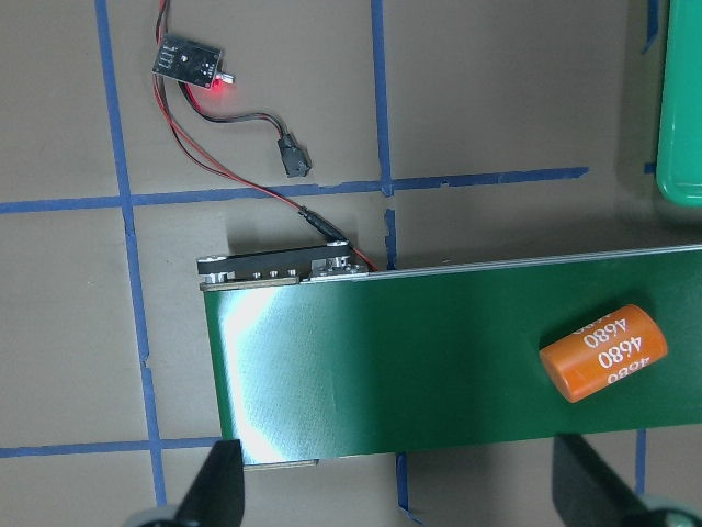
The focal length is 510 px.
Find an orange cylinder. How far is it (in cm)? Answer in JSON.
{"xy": [608, 350], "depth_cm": 40.4}
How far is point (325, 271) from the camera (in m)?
0.431
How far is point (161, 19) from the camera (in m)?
0.445
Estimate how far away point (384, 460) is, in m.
0.509
